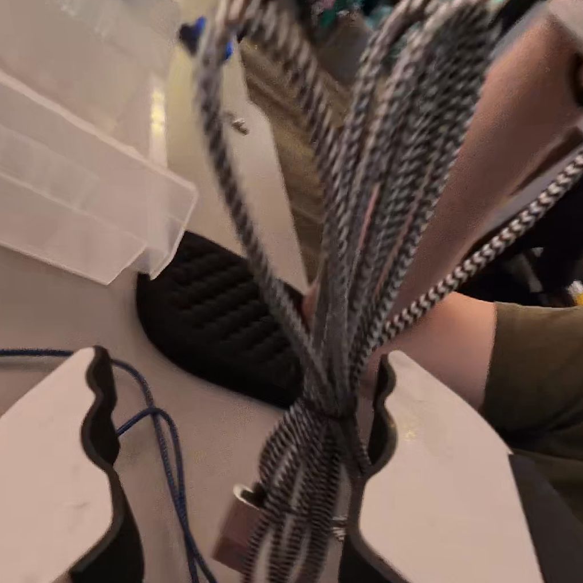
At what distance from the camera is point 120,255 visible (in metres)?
0.280

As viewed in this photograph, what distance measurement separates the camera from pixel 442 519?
7.2 centimetres

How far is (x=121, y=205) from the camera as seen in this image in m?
0.251

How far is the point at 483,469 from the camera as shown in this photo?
0.273ft

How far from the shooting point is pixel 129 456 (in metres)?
0.236

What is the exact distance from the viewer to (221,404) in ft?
1.015

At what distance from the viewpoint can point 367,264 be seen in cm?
9.7

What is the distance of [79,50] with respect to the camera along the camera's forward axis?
37.8 centimetres

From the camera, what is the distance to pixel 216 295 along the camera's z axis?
0.347 m

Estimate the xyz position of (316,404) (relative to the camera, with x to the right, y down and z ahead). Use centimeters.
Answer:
(0.6, 2.8, 10.8)
